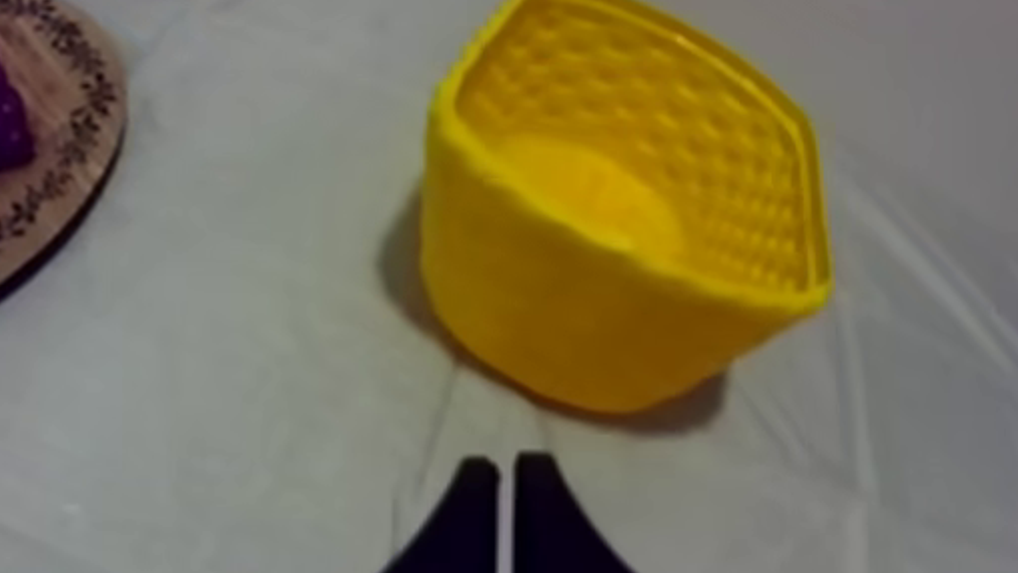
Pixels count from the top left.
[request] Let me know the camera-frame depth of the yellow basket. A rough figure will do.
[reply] Around 30 centimeters
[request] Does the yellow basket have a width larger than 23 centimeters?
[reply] No
